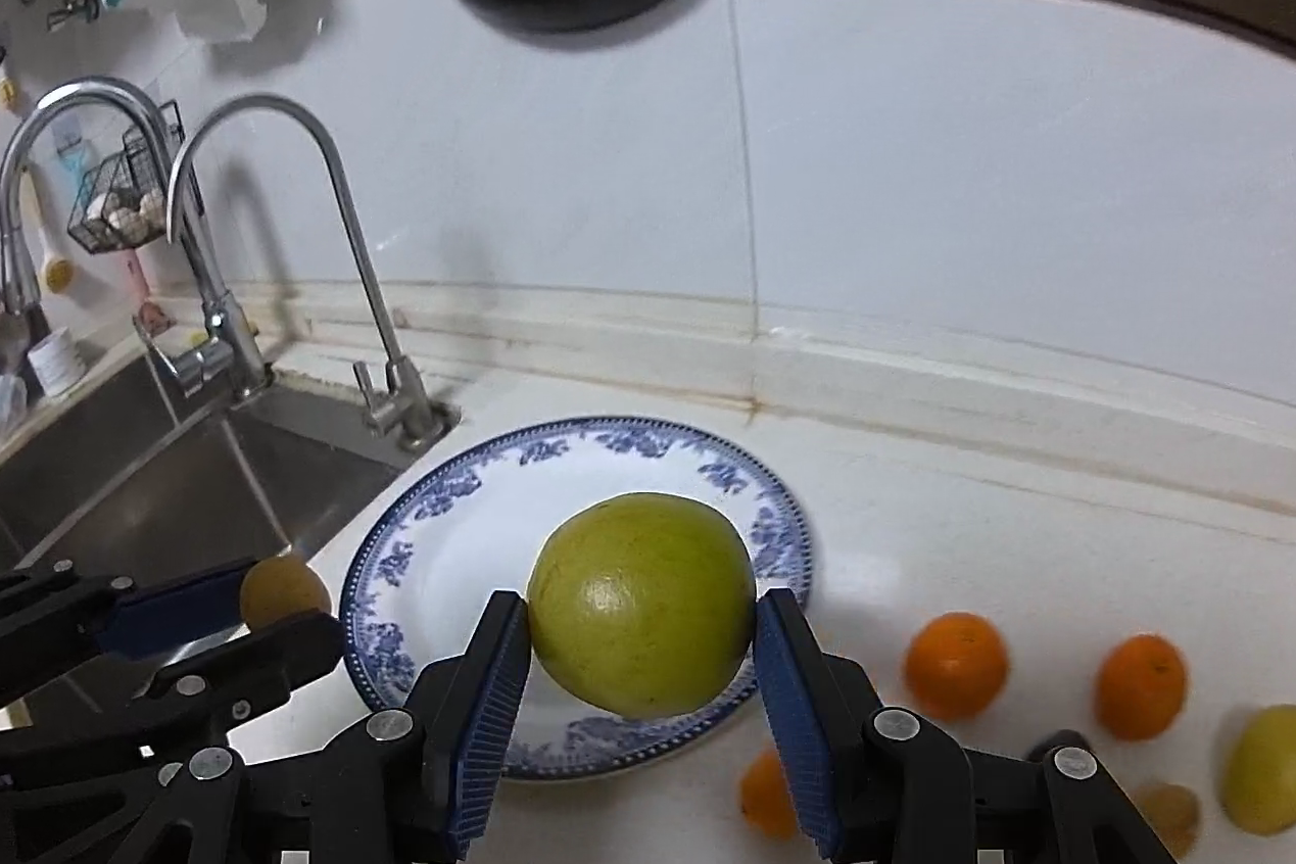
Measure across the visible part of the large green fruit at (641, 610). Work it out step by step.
Physical size ≈ 4.2 cm
Edges: (641, 493), (641, 718)
Apparent size = 718 - 493 = 225 px
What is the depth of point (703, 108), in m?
0.309
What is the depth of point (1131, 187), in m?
0.219
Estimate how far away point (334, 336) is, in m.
0.574
